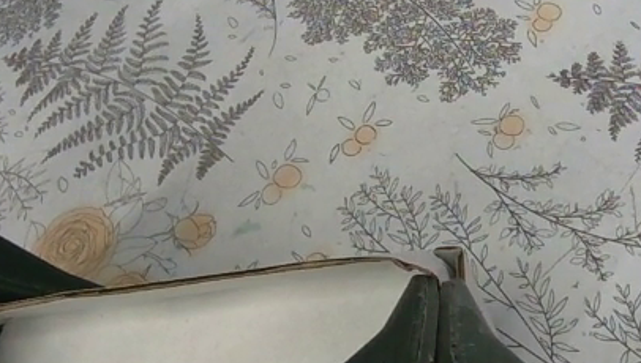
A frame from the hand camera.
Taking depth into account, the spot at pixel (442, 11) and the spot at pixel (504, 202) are 10.3 cm apart.
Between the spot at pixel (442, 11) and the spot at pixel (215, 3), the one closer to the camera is the spot at pixel (442, 11).
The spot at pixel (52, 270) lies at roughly 19.8 cm from the camera.
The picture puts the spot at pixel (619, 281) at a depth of 22.0 cm.
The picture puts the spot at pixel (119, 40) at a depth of 37.3 cm.
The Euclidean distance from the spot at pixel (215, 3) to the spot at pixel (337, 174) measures 13.1 cm.
